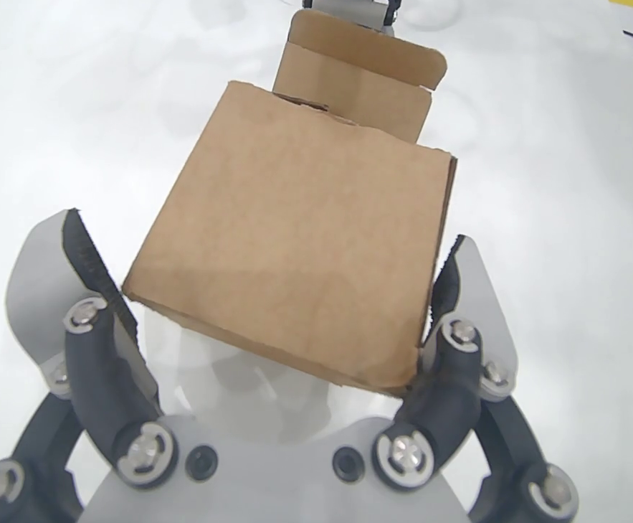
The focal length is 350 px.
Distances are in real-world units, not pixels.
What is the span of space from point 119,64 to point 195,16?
66 mm

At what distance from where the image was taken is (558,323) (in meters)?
0.192

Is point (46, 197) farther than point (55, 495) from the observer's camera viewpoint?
Yes

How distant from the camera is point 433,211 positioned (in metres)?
0.108

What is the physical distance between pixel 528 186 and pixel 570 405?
0.401ft

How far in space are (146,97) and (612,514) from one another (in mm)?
324

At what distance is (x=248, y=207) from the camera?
0.096 m

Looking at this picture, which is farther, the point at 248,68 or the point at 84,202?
the point at 248,68

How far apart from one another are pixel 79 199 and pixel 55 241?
0.327 feet

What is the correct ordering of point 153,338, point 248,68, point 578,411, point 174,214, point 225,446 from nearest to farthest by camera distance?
point 225,446 → point 174,214 → point 153,338 → point 578,411 → point 248,68

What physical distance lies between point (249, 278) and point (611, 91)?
1.070 feet

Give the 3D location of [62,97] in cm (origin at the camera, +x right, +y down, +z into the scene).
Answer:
(-15.5, -10.0, 18.2)

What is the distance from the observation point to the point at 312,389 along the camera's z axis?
0.525ft

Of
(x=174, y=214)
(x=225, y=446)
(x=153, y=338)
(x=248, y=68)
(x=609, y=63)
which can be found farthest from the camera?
(x=609, y=63)

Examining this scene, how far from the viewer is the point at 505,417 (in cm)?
8.6

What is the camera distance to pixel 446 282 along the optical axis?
0.355 ft

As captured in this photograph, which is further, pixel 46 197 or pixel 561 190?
pixel 561 190

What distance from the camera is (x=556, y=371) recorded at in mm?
184

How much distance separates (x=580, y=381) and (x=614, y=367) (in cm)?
2.4

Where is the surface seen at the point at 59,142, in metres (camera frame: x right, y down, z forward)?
(-0.147, -0.067, 0.174)

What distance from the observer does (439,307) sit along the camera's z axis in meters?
0.101

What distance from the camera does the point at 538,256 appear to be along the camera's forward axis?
203mm

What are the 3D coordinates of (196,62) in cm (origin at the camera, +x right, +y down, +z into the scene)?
(-7.8, -13.0, 20.4)
